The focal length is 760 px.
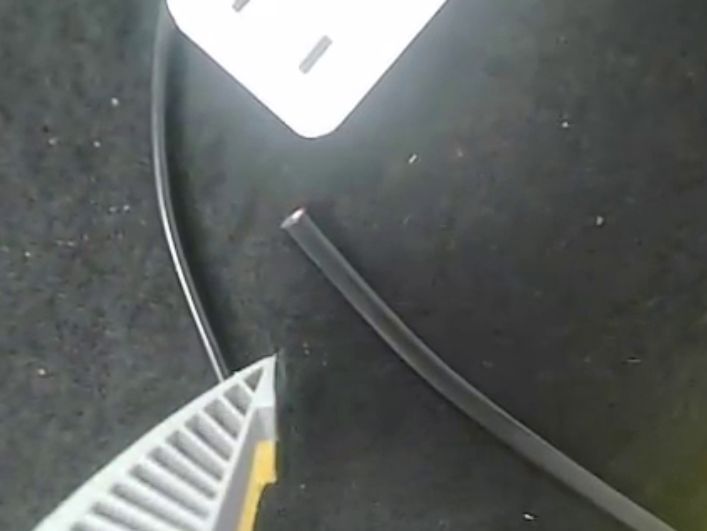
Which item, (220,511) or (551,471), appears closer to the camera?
(220,511)

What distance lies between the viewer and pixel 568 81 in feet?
0.43

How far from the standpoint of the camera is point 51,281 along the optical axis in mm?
128

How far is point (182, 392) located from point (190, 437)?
0.03m

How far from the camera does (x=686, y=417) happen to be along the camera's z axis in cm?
14.3

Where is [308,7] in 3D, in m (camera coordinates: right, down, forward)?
(-0.006, -0.035, 0.106)

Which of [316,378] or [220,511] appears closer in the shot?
[220,511]

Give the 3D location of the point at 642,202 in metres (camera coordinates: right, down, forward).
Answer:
(0.051, -0.011, 0.136)

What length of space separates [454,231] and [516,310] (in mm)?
19

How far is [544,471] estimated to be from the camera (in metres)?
0.14

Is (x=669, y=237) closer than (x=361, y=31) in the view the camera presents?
No

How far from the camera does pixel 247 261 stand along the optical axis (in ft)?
0.43

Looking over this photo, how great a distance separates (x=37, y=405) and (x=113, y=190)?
0.130 feet

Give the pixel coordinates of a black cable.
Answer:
(397, 345)

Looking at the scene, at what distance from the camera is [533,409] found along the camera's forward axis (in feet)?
0.46

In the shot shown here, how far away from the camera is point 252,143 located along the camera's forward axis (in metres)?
0.13

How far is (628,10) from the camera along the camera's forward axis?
13.0 centimetres

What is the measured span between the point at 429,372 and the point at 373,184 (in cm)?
3.5
